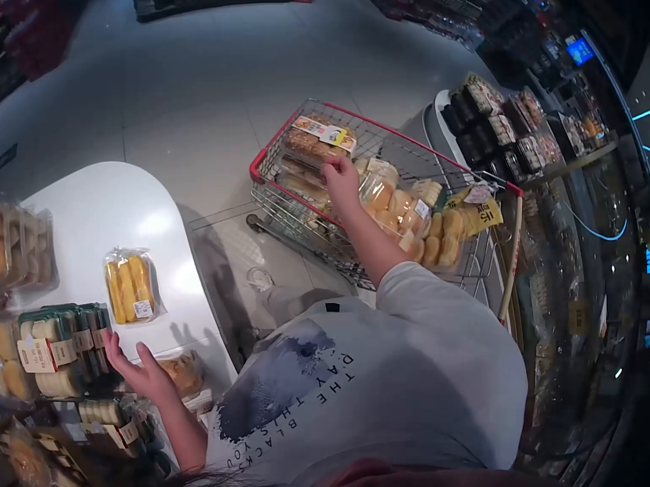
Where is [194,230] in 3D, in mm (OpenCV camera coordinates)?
(-645, -62, 1174)

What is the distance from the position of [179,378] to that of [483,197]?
98.7cm

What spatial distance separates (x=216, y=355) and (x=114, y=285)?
0.323 m

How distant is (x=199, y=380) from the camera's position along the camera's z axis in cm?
50.3

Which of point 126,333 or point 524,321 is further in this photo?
point 524,321

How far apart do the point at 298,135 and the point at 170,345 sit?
69.2cm

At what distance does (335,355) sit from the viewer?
256mm

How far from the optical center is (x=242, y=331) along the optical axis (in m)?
1.226

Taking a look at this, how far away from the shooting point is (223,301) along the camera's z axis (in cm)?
120.1

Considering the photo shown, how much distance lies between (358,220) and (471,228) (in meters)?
0.497

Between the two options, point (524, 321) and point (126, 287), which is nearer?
point (126, 287)

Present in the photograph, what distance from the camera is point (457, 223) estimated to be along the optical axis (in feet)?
2.285

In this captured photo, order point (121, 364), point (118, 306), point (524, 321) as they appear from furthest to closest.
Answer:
point (524, 321) → point (118, 306) → point (121, 364)

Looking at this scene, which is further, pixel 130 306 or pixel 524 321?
pixel 524 321

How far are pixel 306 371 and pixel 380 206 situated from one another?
0.535 meters

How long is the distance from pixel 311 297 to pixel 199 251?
2.533 feet

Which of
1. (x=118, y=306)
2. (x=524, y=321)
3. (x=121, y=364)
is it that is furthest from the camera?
(x=524, y=321)

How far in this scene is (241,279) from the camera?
1262 mm

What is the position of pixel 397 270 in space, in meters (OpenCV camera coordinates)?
(0.116, 0.043, 0.402)

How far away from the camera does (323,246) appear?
93.1 centimetres

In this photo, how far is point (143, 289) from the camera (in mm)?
513

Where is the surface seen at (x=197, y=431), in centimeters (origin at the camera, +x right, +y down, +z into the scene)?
(-19.3, 30.1, 29.5)

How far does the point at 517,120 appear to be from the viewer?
1469mm
